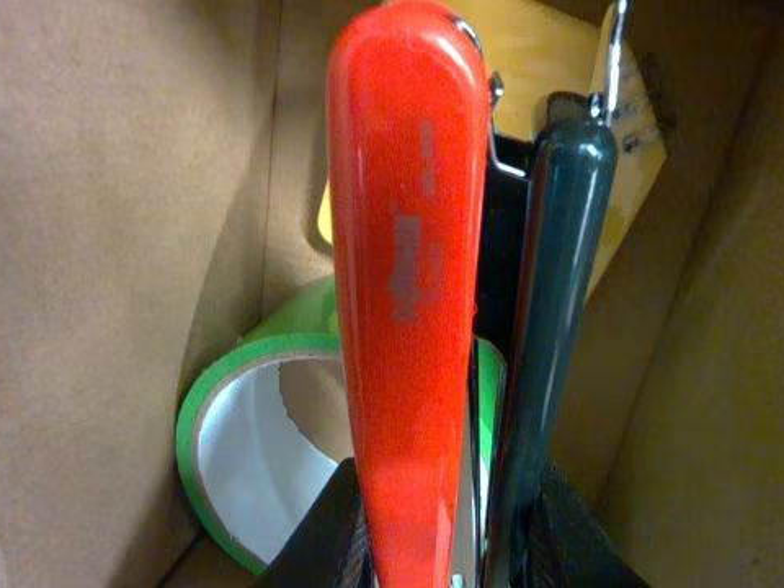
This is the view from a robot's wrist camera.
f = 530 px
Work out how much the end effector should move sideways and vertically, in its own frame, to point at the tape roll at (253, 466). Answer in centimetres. 6.1 cm to the left; 4.8 cm down
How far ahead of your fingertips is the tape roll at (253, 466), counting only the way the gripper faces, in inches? roughly 2.1 in
